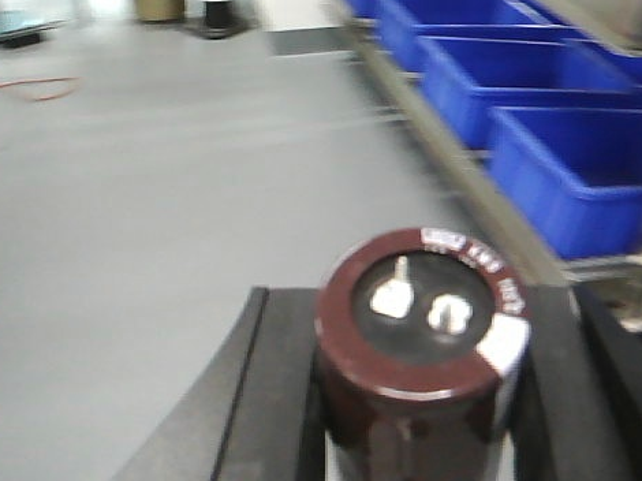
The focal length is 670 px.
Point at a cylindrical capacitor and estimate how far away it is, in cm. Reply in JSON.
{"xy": [422, 325], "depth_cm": 10.2}
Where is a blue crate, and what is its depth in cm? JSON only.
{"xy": [549, 171], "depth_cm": 124.9}
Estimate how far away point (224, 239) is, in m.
1.812
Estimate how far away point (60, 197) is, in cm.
193.8
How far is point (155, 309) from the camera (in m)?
1.591
